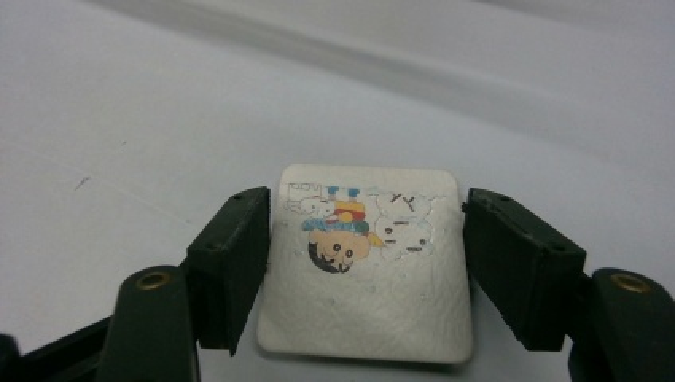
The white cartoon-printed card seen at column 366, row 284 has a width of 2 in.
